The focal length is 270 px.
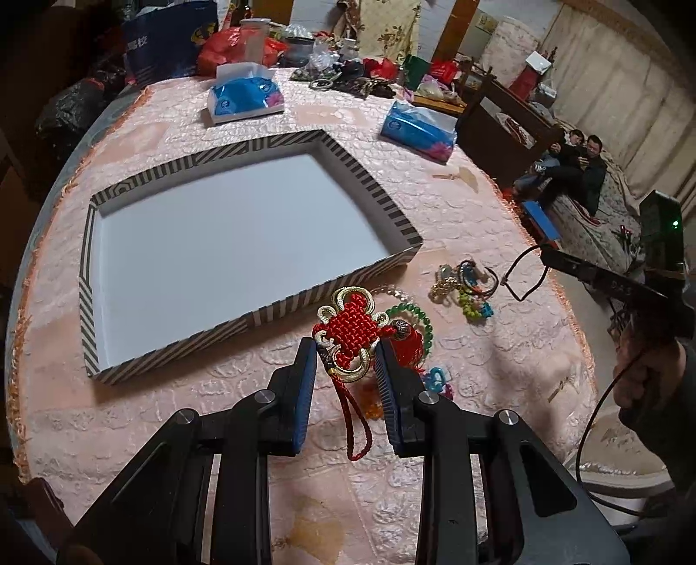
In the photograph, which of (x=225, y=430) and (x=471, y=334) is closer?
(x=225, y=430)

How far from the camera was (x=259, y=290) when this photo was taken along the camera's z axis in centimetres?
23.5

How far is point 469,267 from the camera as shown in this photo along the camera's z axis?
11.61 inches

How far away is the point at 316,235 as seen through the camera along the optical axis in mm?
279

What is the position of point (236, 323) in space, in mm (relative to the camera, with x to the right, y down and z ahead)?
(-80, 29, 186)

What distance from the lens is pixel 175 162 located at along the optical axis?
0.829ft

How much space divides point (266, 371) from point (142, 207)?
0.817 feet

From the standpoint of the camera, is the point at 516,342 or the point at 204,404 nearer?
the point at 204,404

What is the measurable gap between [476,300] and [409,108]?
37.1 cm

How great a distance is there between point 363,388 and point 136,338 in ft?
0.674

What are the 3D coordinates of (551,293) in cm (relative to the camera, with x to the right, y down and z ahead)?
(33.0, 1.3, 33.3)

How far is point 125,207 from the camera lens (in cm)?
24.3

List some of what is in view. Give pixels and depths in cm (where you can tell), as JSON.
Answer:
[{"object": "red Chinese-knot ornament", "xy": [351, 327], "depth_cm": 12.8}, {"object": "dark cord necklace", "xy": [520, 278]}, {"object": "striped tray", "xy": [300, 300], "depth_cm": 21.3}]

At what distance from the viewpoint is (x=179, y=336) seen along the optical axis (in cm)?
19.6

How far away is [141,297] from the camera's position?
0.201 m

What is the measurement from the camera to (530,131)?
623 mm

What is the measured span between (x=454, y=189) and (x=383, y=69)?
1.615 m

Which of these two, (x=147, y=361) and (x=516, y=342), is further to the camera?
(x=516, y=342)
